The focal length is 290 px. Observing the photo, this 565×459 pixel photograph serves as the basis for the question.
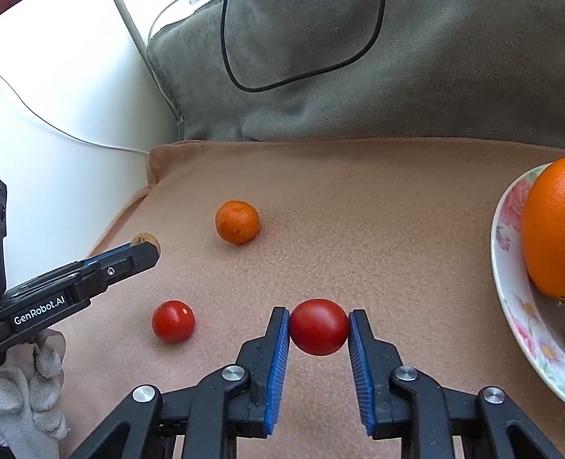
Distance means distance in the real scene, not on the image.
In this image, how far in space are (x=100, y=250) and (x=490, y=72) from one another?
0.466 m

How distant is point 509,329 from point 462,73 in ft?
0.559

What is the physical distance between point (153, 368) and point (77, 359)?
4.79 inches

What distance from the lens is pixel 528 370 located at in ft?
0.303

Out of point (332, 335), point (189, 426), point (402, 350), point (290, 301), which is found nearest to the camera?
point (189, 426)

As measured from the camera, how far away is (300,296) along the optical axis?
185mm

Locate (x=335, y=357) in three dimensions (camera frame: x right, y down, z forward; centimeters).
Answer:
(2.8, 6.9, 14.7)

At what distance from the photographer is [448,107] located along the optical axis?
0.187m

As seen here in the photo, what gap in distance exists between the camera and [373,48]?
0.192 m

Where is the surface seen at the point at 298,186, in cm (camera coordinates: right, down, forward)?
(1.4, -3.9, 26.6)

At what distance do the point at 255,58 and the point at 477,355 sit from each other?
0.973 ft

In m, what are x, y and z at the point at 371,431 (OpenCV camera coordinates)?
(0.022, 0.053, 0.061)

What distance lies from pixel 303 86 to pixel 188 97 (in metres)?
0.191

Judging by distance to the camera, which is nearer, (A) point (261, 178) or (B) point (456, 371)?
(B) point (456, 371)

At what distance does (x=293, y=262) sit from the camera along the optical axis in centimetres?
20.7

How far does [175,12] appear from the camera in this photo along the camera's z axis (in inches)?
12.83

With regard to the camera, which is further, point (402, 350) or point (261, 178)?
point (261, 178)

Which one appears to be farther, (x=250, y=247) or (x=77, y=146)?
(x=77, y=146)

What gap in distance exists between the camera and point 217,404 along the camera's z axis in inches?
2.55

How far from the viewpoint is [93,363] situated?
21.0 centimetres

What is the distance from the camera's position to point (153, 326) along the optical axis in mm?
193

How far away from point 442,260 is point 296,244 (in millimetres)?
105

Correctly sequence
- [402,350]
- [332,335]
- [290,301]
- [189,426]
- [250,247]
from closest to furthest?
[189,426] < [332,335] < [402,350] < [290,301] < [250,247]
